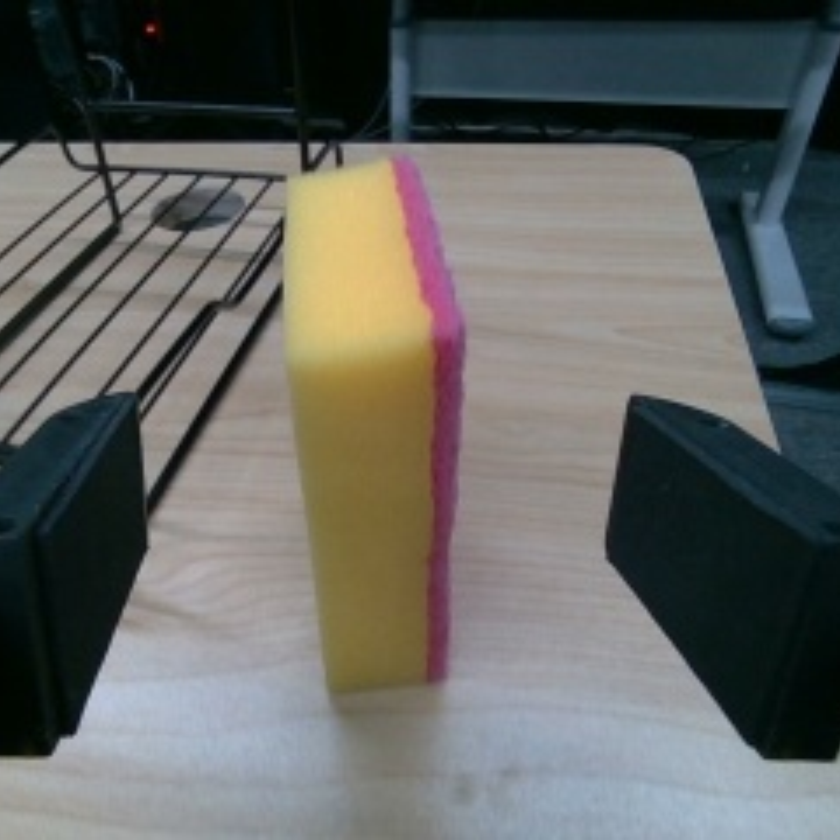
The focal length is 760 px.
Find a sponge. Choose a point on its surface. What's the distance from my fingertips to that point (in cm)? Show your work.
Where the fingertips would meet: at (377, 463), depth: about 11.2 cm
Sponge: at (372, 320), depth: about 12.4 cm
Forward = object depth - fingertip depth = 12.4 - 11.2 = 1.2 cm
Right of the fingertips: about 0.0 cm
Down from the fingertips: about -2.3 cm
Straight-line distance = sqrt(forward^2 + right^2 + down^2) = sqrt(1.2^2 + 0.0^2 + (-2.3)^2) = 2.6 cm
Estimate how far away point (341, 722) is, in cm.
18.7
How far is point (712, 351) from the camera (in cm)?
28.1
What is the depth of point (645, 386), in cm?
26.9
